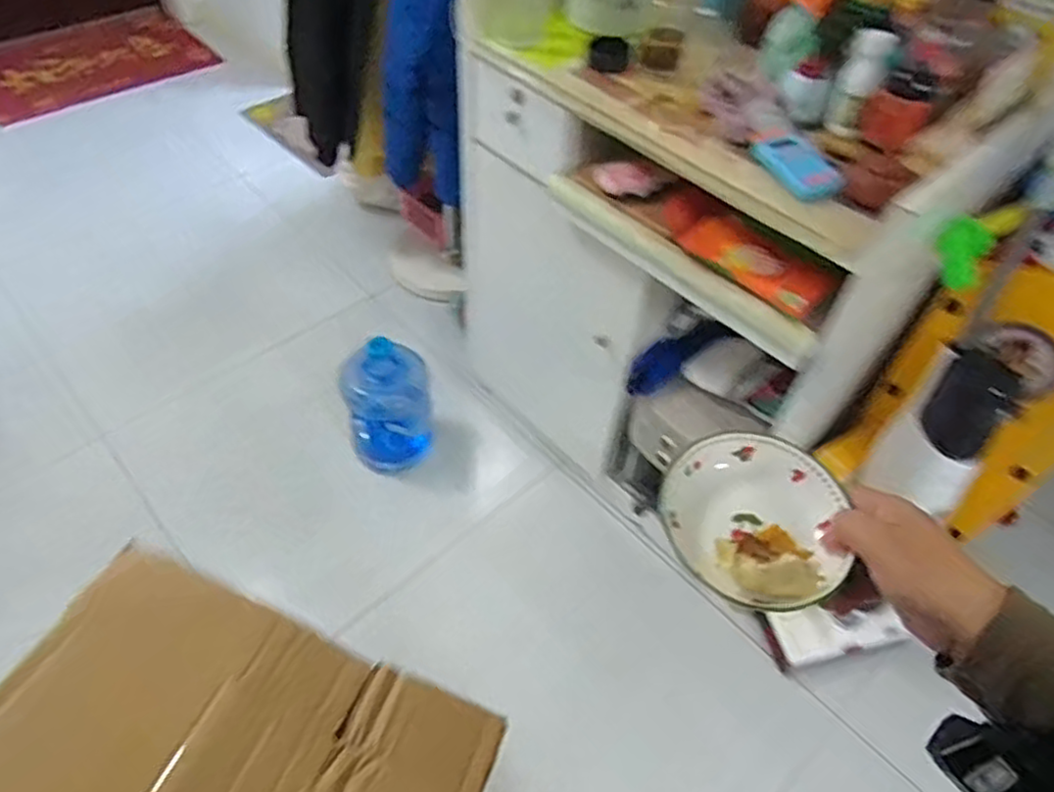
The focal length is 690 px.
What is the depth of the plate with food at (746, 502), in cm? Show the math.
Edges: (657, 504), (850, 504)
Actual size ≈ 12.7 cm
Size in the image = 850 - 657 = 193 px
Distance from the camera = focal length * actual size / size in the image = 690 * 12.7 / 193 = 45.4 cm
